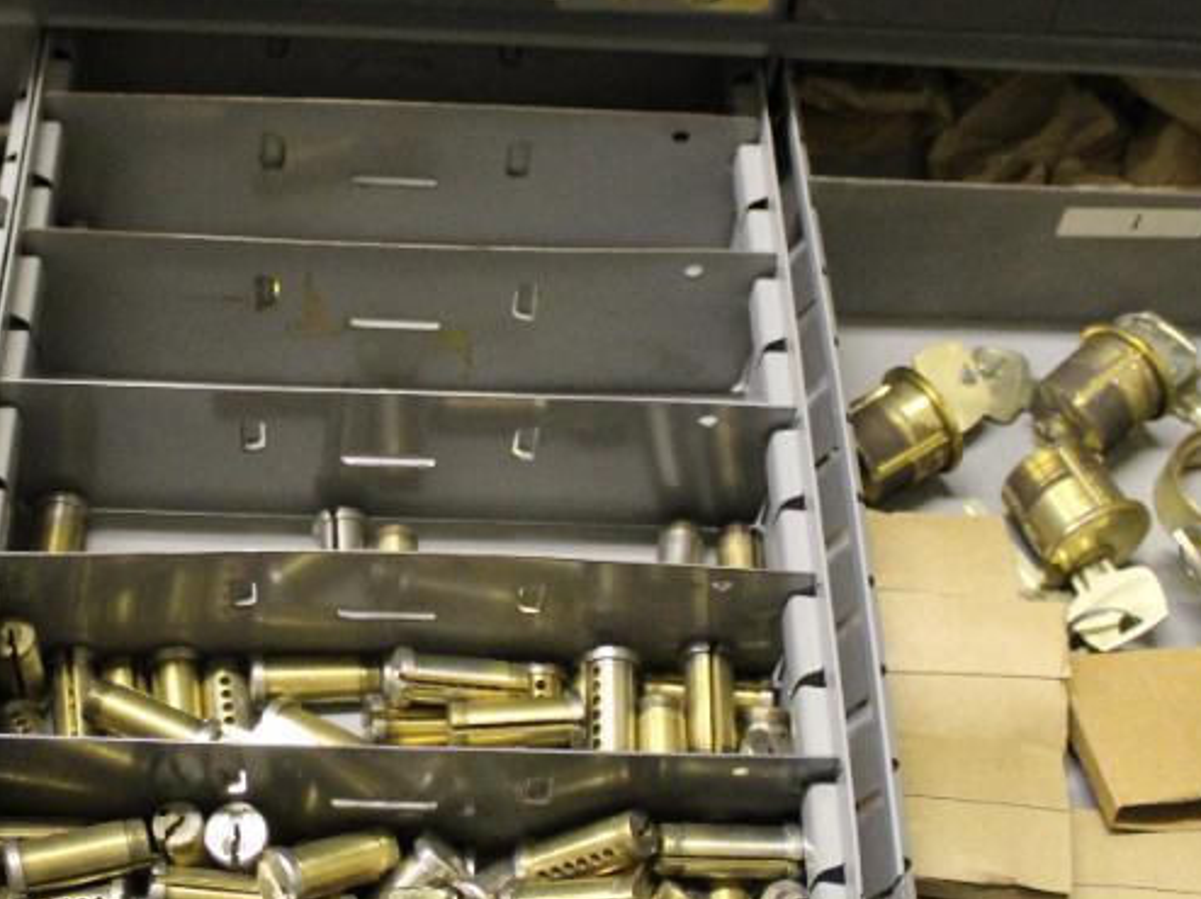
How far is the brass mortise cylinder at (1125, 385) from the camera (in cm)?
59.8
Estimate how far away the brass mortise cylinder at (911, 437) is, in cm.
57.7
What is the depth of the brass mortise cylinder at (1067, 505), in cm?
57.0
